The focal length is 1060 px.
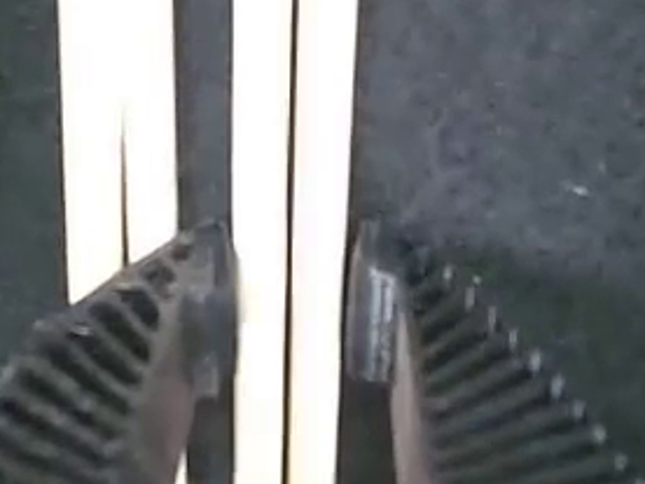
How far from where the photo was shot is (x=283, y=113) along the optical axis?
112 mm

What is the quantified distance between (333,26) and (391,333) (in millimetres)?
32

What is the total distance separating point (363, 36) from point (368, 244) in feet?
0.07

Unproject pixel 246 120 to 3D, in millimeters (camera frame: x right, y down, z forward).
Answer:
(-8, -13, 112)

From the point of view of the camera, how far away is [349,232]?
118mm

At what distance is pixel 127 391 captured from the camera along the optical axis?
3.96 inches

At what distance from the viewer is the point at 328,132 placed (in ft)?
0.37

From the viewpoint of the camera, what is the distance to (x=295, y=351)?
0.12 metres

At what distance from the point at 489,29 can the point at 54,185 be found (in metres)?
0.05

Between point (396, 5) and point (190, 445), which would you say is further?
point (190, 445)

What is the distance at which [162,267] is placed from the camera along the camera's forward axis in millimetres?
114

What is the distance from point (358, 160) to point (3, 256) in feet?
0.14

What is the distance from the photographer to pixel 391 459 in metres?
0.13

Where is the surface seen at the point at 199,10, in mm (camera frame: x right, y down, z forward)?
(-13, -23, 106)

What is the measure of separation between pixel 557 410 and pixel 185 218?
0.146 feet

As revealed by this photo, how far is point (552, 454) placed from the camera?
0.10m

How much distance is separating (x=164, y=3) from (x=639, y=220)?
5.7 centimetres

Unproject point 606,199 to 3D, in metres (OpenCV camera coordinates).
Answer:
(0.031, -0.005, 0.116)

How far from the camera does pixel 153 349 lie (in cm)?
10.6
